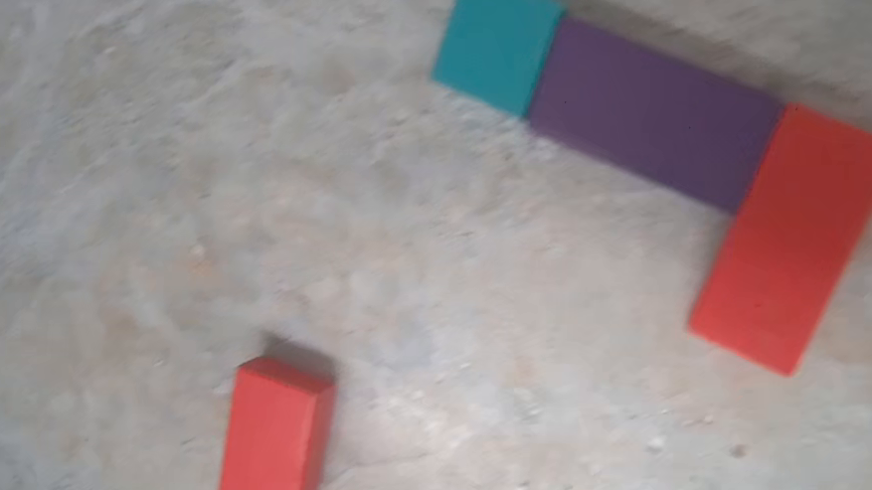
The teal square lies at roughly 18.1 centimeters from the camera.
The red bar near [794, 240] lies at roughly 17.0 centimeters from the camera.
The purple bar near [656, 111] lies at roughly 17.5 centimeters from the camera.
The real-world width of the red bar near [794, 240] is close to 3.0 centimeters.
